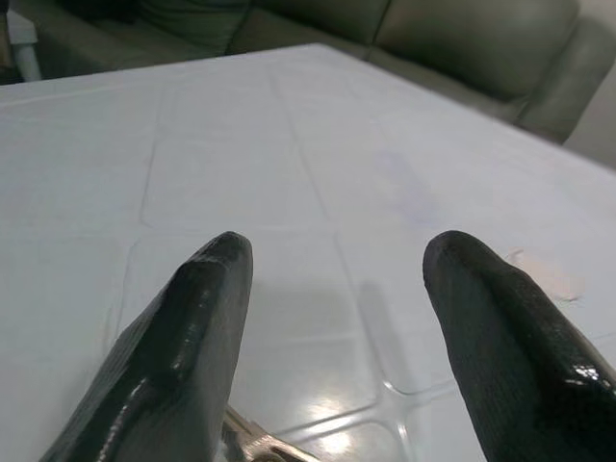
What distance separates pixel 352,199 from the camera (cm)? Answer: 27.7
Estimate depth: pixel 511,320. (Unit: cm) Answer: 6.5
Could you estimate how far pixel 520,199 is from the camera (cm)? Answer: 37.1
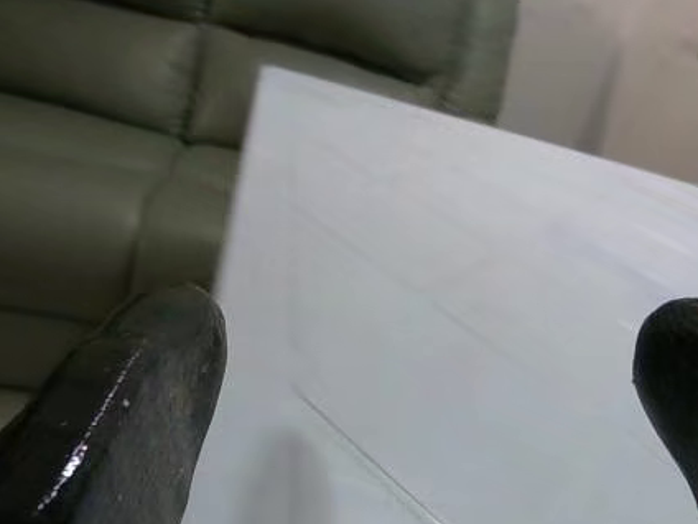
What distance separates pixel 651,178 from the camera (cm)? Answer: 78.6
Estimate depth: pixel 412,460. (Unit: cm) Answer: 22.5
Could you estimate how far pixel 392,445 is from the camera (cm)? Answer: 22.9
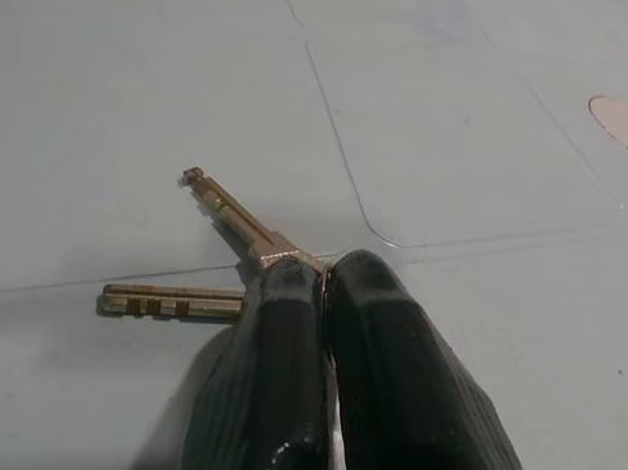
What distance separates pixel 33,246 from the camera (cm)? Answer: 11.7
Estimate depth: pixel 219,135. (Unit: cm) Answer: 14.1
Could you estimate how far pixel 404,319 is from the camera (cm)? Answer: 7.2
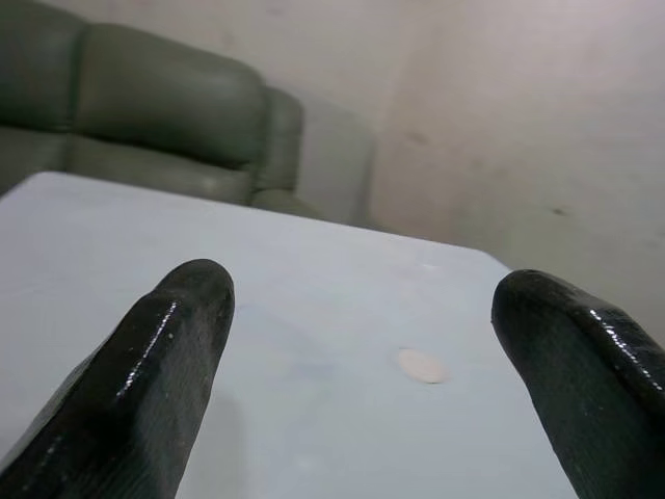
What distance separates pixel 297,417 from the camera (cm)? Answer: 26.0
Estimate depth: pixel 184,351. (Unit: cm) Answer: 7.0
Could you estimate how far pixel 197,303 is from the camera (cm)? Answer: 7.6
